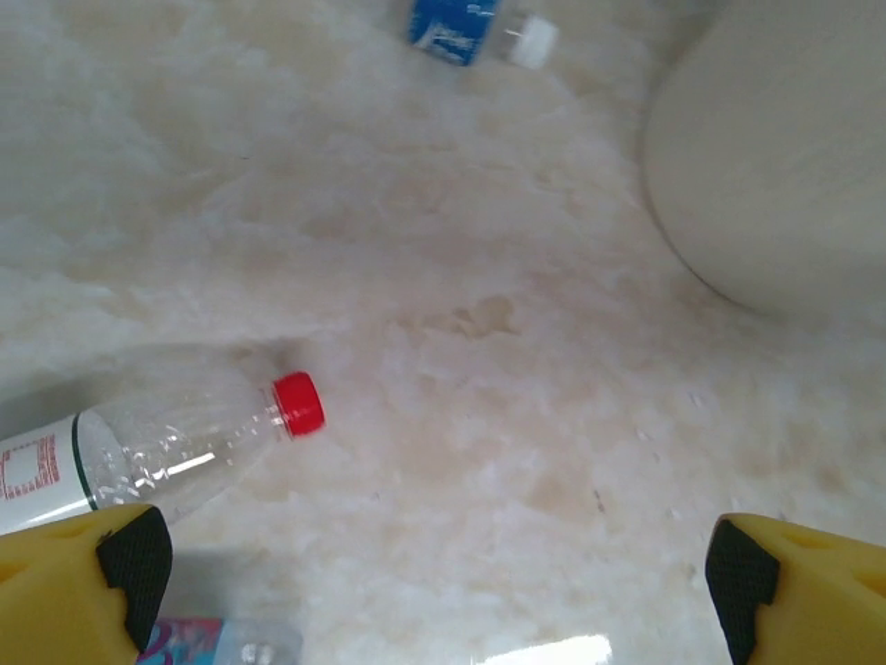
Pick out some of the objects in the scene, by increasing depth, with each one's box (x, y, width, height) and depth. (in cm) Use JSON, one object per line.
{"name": "clear plastic bottle", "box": [0, 373, 324, 162], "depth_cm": 25.5}
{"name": "clear plastic bottle", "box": [407, 0, 152, 69], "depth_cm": 33.1}

